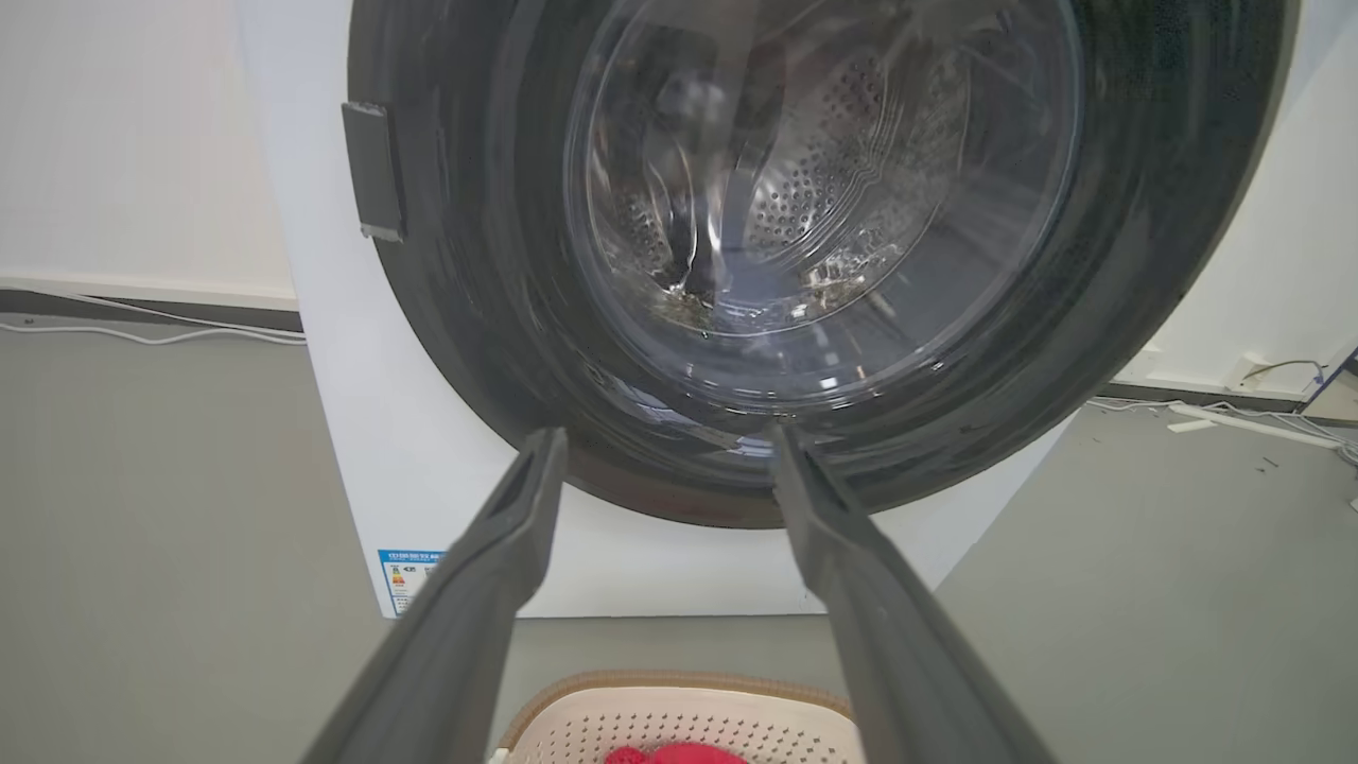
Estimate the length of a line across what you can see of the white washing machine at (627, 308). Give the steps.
Real span ≈ 53.1 cm
Endpoints: (300, 308), (1171, 308)
Span in pixels = 1171 − 300 = 871 px
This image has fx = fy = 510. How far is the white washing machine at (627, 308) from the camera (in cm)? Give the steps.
Distance from the camera = focal length × real span / span in pixels = 510 × 53.1 / 871 = 31.1 cm
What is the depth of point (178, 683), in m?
0.411
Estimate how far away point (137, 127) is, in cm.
74.8
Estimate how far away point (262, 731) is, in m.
0.394
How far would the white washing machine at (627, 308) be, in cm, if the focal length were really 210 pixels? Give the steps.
Distance from the camera = focal length × real span / span in pixels = 210 × 53.1 / 871 = 12.8 cm
